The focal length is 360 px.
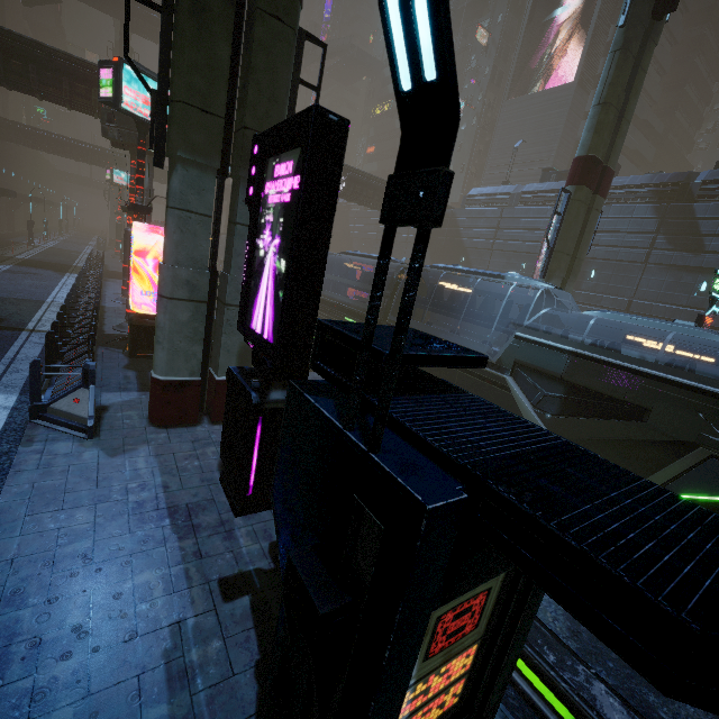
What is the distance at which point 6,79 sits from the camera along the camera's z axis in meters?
19.2

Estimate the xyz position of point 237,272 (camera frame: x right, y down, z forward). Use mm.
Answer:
(-2723, -1945, 8031)

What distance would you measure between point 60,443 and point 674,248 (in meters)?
30.5

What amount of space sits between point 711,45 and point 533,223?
145ft

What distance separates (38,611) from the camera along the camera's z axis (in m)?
4.02

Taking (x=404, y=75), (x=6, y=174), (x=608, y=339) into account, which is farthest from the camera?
(x=6, y=174)

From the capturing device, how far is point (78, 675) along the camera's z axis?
354cm

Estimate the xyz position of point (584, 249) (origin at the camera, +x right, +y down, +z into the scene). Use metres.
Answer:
(9.72, -4.73, 15.51)

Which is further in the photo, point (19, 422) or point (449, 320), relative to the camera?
point (449, 320)

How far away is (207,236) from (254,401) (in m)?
4.18

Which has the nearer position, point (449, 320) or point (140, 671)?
point (140, 671)

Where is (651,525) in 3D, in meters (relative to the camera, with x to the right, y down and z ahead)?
(1.31, 0.74, 1.61)

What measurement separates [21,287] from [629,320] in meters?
26.6

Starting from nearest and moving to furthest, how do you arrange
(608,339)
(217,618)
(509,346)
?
(217,618) → (509,346) → (608,339)

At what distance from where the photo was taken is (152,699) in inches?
137

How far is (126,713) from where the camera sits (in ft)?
11.0

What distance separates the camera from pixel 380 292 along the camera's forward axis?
6.36 feet

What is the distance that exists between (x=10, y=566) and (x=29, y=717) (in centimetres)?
198

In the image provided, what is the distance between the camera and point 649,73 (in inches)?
1535

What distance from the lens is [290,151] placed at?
491 cm

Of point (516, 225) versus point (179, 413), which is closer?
point (179, 413)

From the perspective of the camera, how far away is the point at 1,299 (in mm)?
15695

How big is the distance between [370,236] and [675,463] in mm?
43820
